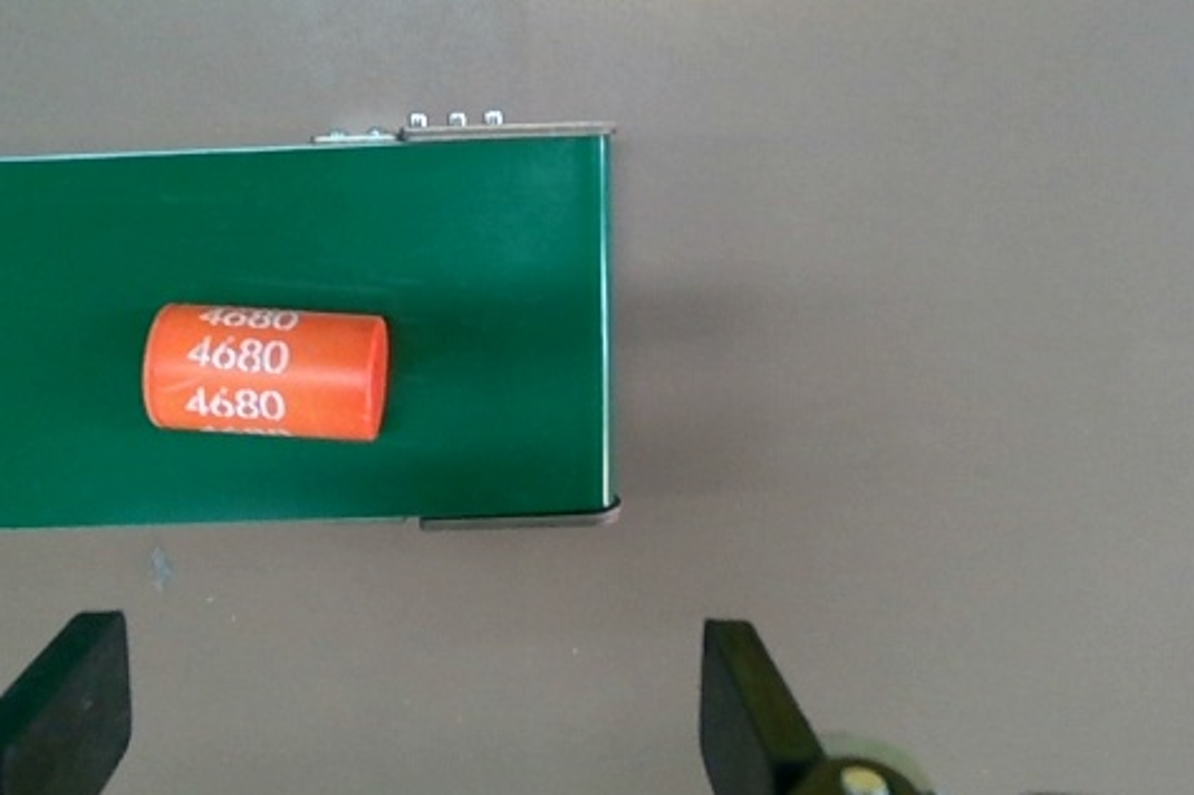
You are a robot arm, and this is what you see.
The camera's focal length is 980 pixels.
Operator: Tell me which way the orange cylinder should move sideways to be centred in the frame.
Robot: right
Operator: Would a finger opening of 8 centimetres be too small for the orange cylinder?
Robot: No
